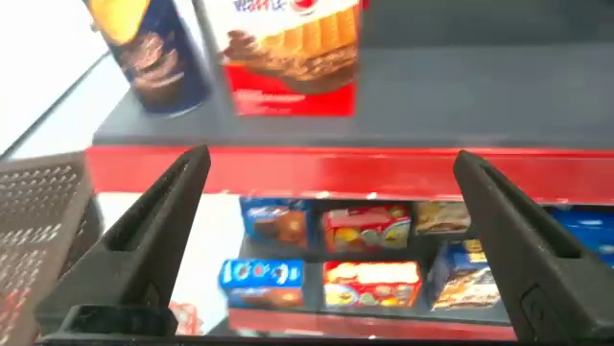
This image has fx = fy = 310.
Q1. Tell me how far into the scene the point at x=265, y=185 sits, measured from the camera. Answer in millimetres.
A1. The depth is 204 millimetres.

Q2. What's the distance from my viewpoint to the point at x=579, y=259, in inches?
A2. 2.9 inches from the camera.

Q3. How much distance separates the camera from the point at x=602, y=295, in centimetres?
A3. Roughly 6.6 centimetres from the viewpoint.

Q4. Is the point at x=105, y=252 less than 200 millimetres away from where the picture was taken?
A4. Yep

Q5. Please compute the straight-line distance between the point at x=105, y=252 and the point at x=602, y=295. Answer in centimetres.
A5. About 11.3 centimetres.

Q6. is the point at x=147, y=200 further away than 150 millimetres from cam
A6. Nope

